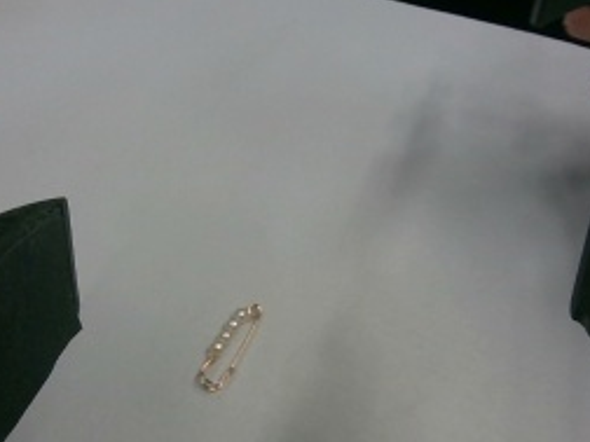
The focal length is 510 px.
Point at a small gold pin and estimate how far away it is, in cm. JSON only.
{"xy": [247, 316], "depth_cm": 19.7}
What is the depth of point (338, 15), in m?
0.40
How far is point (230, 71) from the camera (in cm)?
32.6
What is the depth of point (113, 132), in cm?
27.0
